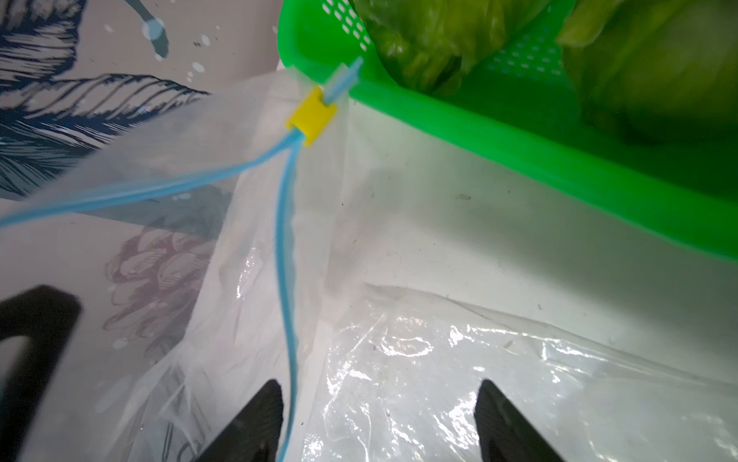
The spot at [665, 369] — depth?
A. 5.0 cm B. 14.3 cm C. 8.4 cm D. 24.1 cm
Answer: B
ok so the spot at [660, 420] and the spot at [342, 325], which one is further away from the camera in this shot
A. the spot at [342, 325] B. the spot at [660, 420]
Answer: A
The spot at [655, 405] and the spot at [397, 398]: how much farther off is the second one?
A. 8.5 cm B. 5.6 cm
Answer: A
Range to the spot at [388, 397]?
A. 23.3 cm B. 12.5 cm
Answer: A
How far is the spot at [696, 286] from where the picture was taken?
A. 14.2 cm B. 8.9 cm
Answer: A
